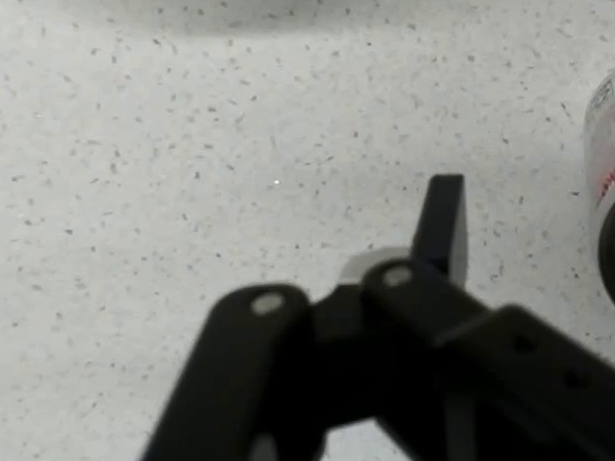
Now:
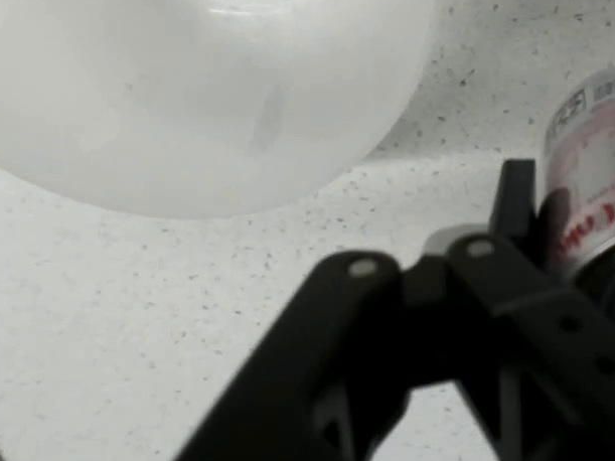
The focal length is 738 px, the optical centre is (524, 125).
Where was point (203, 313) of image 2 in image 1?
[23, 232]
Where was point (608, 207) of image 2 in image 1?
moved
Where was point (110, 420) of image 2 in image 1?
out of view
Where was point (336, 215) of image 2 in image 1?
[208, 104]
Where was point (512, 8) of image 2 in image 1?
out of view
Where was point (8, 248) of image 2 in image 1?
out of view
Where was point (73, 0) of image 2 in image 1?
out of view
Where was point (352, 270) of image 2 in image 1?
on the gripper
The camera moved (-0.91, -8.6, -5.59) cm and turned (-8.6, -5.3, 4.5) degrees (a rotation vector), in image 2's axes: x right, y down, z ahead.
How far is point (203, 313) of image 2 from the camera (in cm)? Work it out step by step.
In image 1: (23, 232)
Lens distortion: small
With the camera's turn undone = (23, 232) rotated by (8.6, 5.3, -4.5) degrees = (128, 151)
Disparity in y = 151 − 313 = -162 px
Pixels from centre = 151 − 125 = 26 px
Depth = (focal length × move down − pixels from centre × move ahead) / disparity = (738 × (-8.6) − 26 × (-5.59)) / (-162) = (-6346.8 − (-145.34)) / (-162) = -6201.46 / (-162) = 38.3 cm
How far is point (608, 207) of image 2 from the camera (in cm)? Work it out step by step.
In image 1: it moved, so can't triangulate
Depth by eye ≈ 12.5 cm
